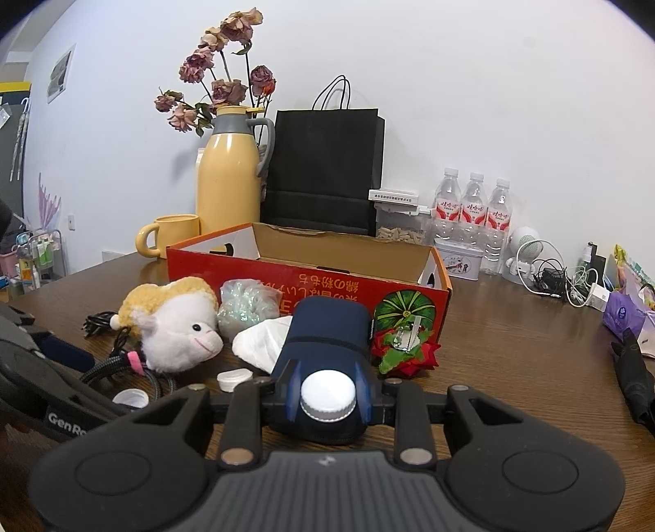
As seen in the photo, which lies farther from the camera: the white screw cap at 328,395 or the navy pouch at 328,336?
the navy pouch
what is distance of pixel 332,310 to the camera
0.259 m
From where this photo was taken, how far away is pixel 171,139?
0.846 m
Find how much deeper pixel 379,249 is than pixel 556,380 in this image.
0.241 m
Say the depth of pixel 179,312.
0.207 m
Compute the depth of pixel 217,481 in camera coordinates.
0.047 m
